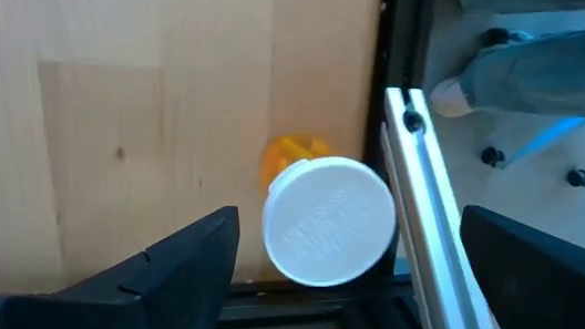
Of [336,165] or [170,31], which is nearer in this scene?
[336,165]

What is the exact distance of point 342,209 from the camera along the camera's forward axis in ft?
0.379

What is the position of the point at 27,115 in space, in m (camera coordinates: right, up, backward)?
(-0.112, 0.021, -0.157)

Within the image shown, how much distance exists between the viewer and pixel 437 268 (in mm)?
135

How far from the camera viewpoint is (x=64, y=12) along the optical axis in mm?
148

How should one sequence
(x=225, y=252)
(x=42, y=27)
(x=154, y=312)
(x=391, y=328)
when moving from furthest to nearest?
(x=391, y=328), (x=42, y=27), (x=225, y=252), (x=154, y=312)

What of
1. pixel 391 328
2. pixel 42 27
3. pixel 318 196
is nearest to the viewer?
pixel 318 196

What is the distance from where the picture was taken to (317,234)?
117 millimetres

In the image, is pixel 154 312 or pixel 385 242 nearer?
pixel 154 312

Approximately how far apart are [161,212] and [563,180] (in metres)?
1.502

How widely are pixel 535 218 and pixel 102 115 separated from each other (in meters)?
1.508

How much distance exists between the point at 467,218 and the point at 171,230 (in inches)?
5.54

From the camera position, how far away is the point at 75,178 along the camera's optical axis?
16.8 cm

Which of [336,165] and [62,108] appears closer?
[336,165]

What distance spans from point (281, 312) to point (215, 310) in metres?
0.103

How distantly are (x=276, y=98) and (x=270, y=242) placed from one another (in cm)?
7.9

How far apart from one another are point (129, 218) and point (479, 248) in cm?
15.5

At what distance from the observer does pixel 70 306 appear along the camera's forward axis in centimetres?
4.4

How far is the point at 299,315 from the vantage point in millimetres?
184

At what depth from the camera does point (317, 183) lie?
0.113 metres

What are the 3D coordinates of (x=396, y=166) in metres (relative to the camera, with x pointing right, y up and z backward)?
(0.049, -0.001, -0.167)

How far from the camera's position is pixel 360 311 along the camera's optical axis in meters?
0.181

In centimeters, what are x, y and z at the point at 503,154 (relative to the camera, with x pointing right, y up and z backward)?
(69.7, 3.3, -113.5)
